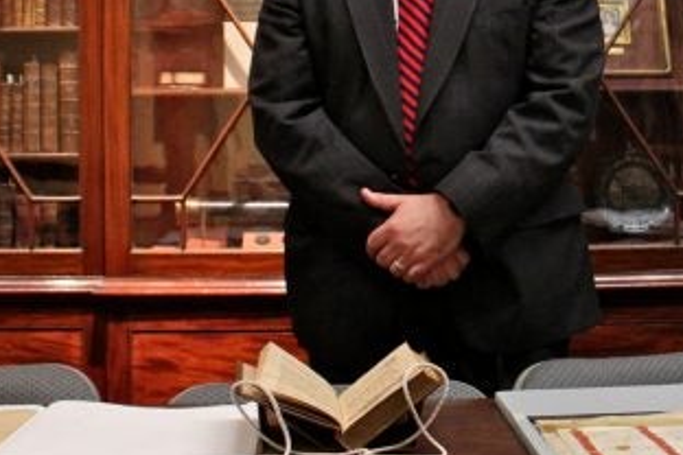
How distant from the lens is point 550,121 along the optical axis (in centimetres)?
191

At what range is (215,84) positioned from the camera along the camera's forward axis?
297 cm

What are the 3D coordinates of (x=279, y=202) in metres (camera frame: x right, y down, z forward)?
(-0.15, -0.06, 2.98)

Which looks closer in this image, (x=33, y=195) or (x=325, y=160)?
(x=325, y=160)

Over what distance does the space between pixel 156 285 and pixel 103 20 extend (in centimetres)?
65

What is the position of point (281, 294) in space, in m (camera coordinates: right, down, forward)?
(-0.14, 0.15, 2.84)

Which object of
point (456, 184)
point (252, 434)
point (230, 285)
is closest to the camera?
point (252, 434)

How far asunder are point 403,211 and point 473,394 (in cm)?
33

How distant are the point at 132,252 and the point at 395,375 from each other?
1755mm

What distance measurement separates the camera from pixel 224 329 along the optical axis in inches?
114

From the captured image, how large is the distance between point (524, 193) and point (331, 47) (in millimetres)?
433

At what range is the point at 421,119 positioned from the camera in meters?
1.97

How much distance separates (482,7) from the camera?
199cm

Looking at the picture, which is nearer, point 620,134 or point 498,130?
point 498,130

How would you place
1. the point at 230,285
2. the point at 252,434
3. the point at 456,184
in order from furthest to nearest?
the point at 230,285, the point at 456,184, the point at 252,434

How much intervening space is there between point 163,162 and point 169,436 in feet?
5.51

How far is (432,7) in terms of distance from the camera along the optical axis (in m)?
2.01

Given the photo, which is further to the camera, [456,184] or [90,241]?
[90,241]

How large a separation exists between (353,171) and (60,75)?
130 cm

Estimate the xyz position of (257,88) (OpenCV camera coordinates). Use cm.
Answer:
(-14, -24, 207)

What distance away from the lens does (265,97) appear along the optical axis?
2046mm

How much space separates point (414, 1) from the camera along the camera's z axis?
2027 millimetres

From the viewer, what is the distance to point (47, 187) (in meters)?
3.00
